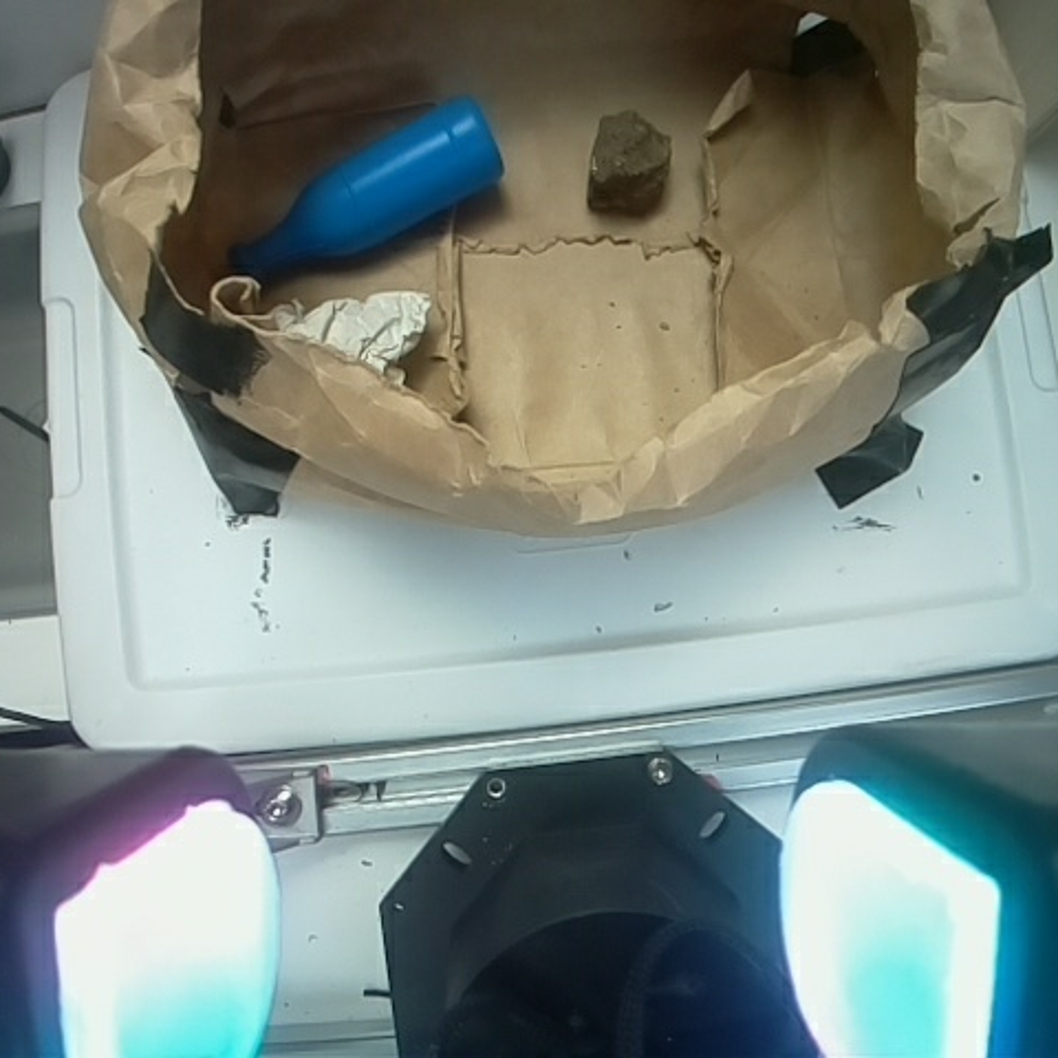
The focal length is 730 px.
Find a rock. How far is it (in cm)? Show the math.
Position in the image: (629, 162)
Endpoints: (623, 214), (636, 113)
Apparent size = √((636 − 623)² + (214 − 113)²) = 102 px
Real size ≈ 3.7 cm
Distance from the camera = focal length × real size / apparent size = 730 × 3.7 / 102 = 26.5 cm
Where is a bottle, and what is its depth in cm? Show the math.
Position in the image: (360, 192)
Endpoints: (242, 268), (489, 132)
Apparent size = √((489 − 242)² + (268 − 132)²) = 282 px
Real size ≈ 11.0 cm
Distance from the camera = focal length × real size / apparent size = 730 × 11.0 / 282 = 28.5 cm
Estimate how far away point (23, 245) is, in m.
0.303
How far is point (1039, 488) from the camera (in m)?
0.280
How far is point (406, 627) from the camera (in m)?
0.284
